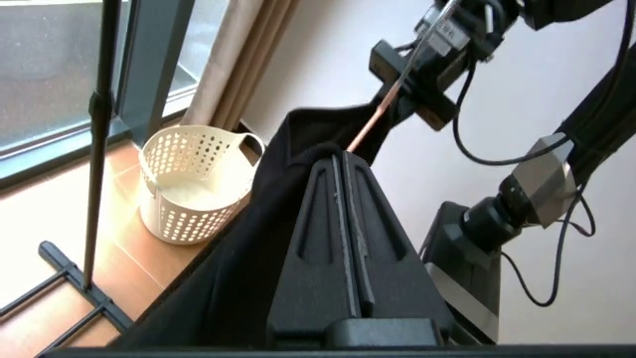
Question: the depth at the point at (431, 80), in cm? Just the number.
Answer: 36.4

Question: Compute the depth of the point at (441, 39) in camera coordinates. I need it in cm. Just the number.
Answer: 34.9

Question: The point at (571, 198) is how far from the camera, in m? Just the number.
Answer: 0.499

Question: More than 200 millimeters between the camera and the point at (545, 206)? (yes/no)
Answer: yes

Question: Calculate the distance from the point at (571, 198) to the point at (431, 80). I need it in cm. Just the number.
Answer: 33.3

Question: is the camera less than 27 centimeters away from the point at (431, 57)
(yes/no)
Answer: no

